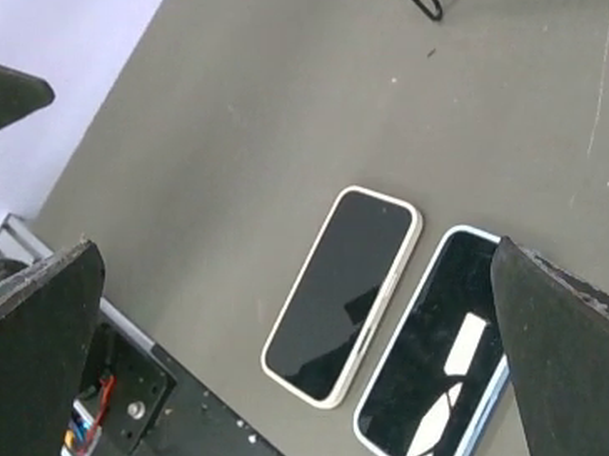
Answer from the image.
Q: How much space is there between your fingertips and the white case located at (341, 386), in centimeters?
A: Roughly 31.4 centimetres.
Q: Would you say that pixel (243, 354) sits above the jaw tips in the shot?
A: Nope.
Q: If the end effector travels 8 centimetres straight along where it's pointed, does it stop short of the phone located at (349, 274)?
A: yep
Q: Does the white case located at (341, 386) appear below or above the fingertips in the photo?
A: The white case located at (341, 386) appears below the fingertips in the photo.
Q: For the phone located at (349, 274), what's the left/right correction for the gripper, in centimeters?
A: Close to 3.0 centimetres right.
